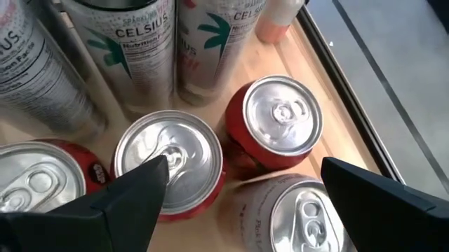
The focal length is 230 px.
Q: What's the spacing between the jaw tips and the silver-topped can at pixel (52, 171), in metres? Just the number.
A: 0.09
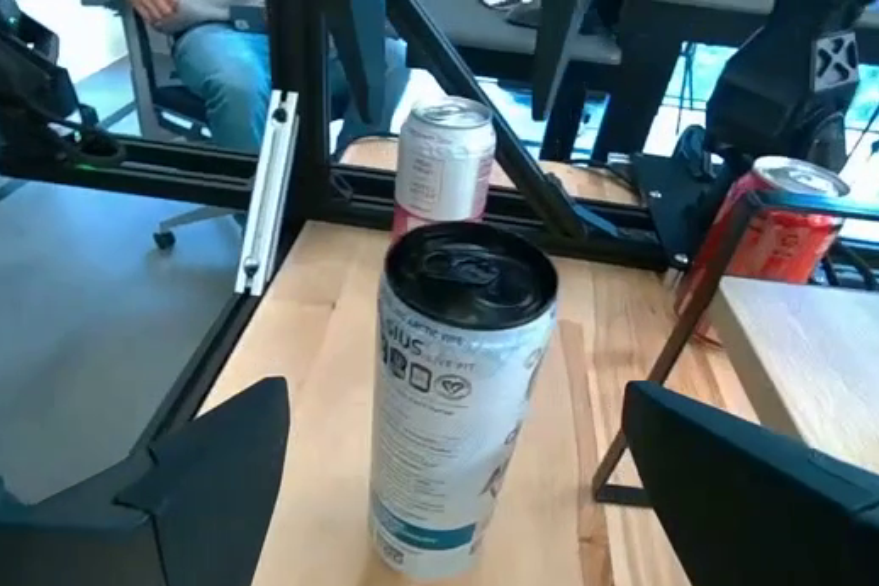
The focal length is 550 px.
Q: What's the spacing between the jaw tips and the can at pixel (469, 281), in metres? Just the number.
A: 0.06
